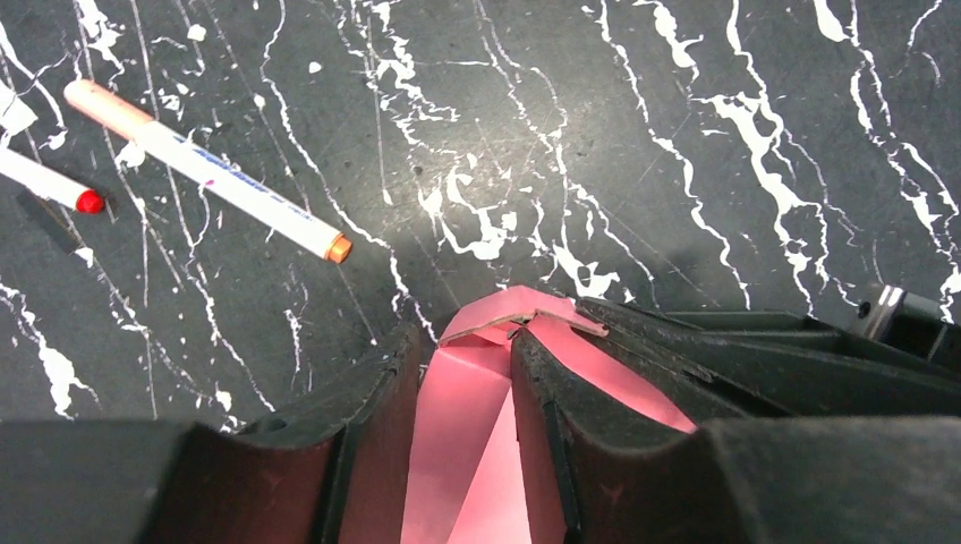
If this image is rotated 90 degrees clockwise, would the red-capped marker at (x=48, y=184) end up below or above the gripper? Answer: Above.
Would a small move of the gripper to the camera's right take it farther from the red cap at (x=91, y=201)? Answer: Yes.
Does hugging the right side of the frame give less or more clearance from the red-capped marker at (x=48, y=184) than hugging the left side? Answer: More.
